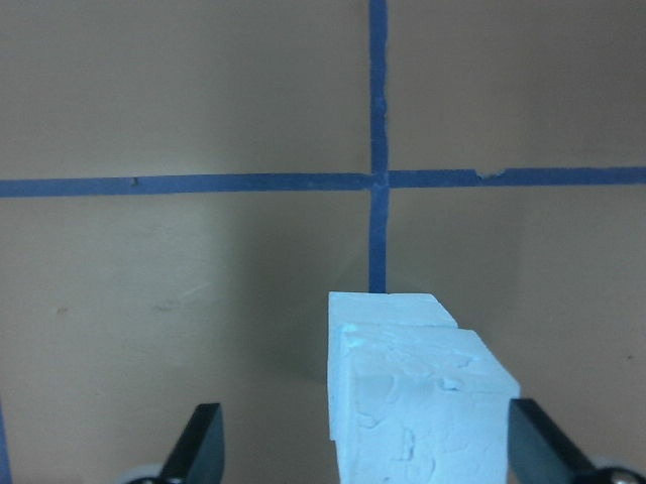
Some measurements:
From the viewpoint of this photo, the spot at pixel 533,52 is 25.1 centimeters away.
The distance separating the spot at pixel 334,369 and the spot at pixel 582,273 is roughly 15.5 centimeters.
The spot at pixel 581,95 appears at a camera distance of 25.5 centimeters.
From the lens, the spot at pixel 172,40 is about 25.1 centimeters away.
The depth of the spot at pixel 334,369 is 24.2 centimeters.
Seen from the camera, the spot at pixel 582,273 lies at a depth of 27.1 centimeters.
